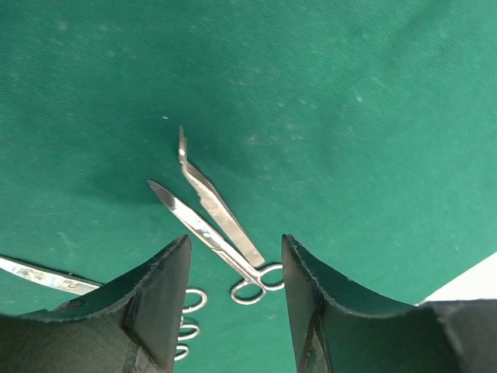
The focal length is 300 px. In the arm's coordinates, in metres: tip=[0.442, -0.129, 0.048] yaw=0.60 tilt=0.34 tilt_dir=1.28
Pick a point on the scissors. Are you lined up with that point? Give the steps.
Scissors: at (244, 260)
Where the gripper would land: (224, 202)
Error right in the image ≈ 0.012 m
Error up in the image ≈ -0.054 m
Image right, in the arm's axes = (cos(yaw), sin(yaw)) = (cos(0.60), sin(0.60)) = (0.825, 0.565)
Image up, in the arm's axes = (-sin(yaw), cos(yaw)) = (-0.565, 0.825)
Move = error right · image right + error up · image up = 0.012 · (0.825, 0.565) + (-0.054) · (-0.565, 0.825) = (0.040, -0.038) m
New position = tip + move = (0.442, -0.129) + (0.040, -0.038) = (0.482, -0.167) m
Length of the move = √(0.040² + (-0.038)²) = 0.055 m
Lined up (within 0.02 m)? 0.055 ≥ 0.02, so no
